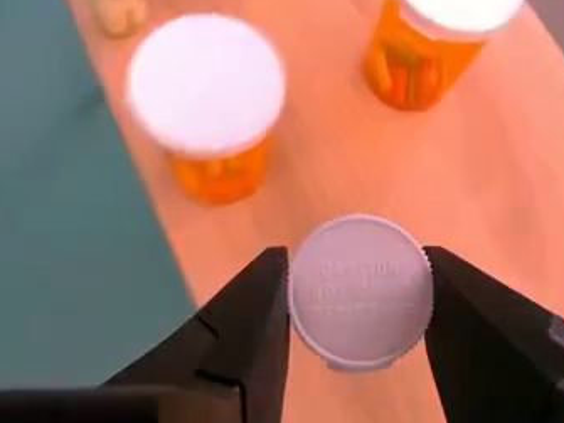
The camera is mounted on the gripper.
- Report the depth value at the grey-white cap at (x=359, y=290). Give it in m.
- Around 0.098 m.
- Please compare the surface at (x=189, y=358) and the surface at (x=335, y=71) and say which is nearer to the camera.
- The surface at (x=189, y=358).
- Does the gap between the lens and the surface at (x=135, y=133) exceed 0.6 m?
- No.
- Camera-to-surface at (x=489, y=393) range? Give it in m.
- Around 0.074 m.
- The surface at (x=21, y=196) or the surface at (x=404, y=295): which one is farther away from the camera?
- The surface at (x=21, y=196).
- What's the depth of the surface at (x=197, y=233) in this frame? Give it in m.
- Around 0.213 m.
